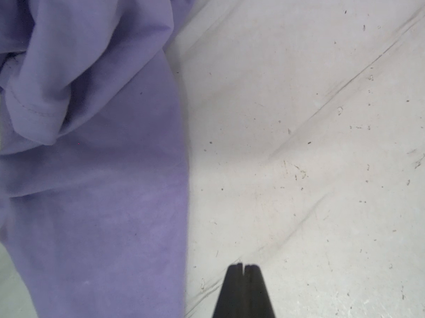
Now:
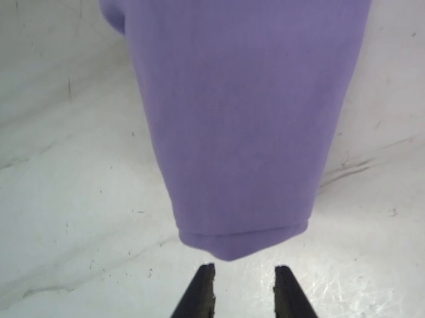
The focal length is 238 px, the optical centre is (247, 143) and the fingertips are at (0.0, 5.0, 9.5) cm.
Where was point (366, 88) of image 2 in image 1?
[203, 230]
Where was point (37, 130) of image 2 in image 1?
out of view
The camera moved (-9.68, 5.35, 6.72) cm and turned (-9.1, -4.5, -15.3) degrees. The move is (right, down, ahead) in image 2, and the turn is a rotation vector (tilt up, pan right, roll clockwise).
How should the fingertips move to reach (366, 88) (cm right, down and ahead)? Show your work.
Same point in image 1: (203, 230)
Lens distortion: small
With the camera's turn undone = (203, 230) rotated by (9.1, 4.5, 15.3) degrees = (208, 177)
Disparity in x = 208 − 366 = -158 px
Pixels from centre = 208 − 247 = -39 px
Depth = (focal length × move right − pixels from centre × move ahead) / disparity = (238 × (-9.68) − (-39) × 6.72) / (-158) = (-2303.84 − (-262.08)) / (-158) = -2041.76 / (-158) = 12.9 cm
Right of the camera ≈ 6.5 cm
Down from the camera ≈ -2.8 cm
Offset = (right, down, depth) − fingertips = (6.5, -2.8, 12.9) − (0.0, 5.0, 9.5) = (6.5, -7.8, 3.4) cm
Would closing now pinch that exact spot? no
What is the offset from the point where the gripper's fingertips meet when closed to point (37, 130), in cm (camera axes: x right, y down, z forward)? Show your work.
Same point in image 1: out of view, so can't triangulate
Depth by eye ≈ 17.5 cm
Right of the camera = (x − centre x) × depth / focal length = (37 − 247) × 17.5 / 238 = -15.4 cm
Down from the camera = (y − centre y) × depth / focal length = (130 − 143) × 17.5 / 238 = -1.0 cm
Offset = (right, down, depth) − fingertips = (-15.4, -1.0, 17.5) − (0.0, 5.0, 9.5) = (-15.4, -6.0, 8.0) cm
Would closing now pinch that exact spot? no
